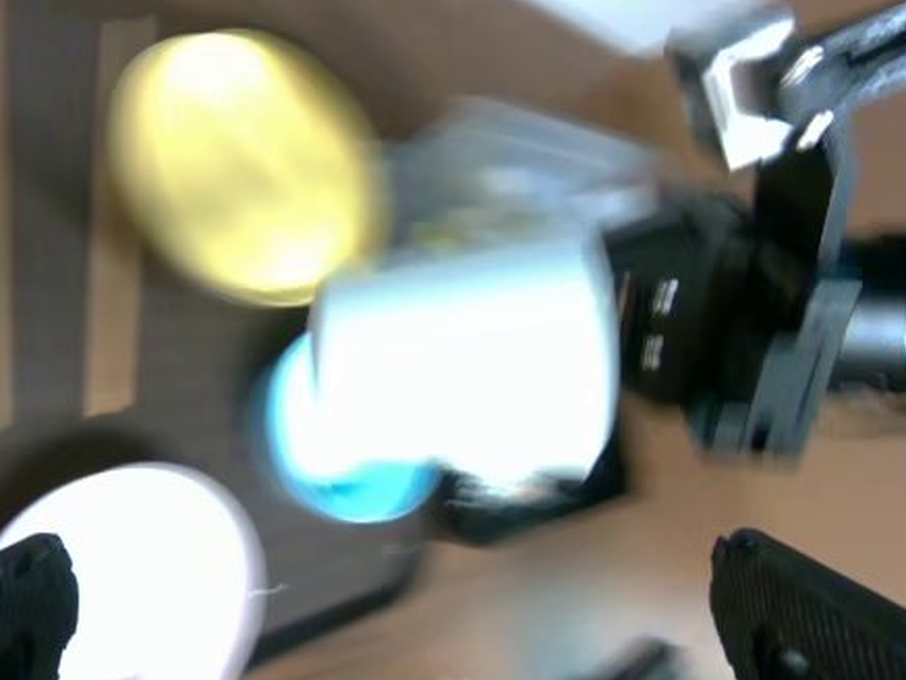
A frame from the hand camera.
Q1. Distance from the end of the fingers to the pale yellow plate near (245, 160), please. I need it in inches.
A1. 15.2

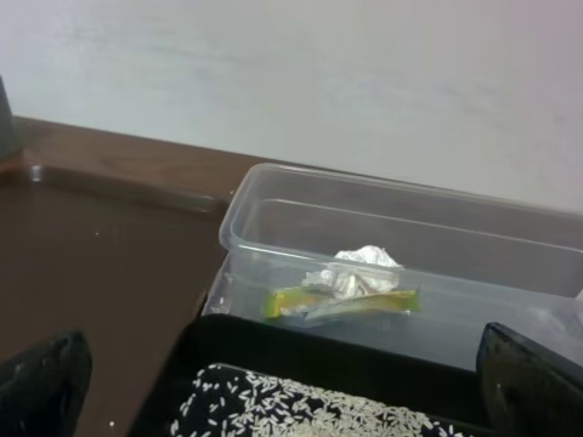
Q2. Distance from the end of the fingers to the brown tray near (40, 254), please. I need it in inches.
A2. 13.7

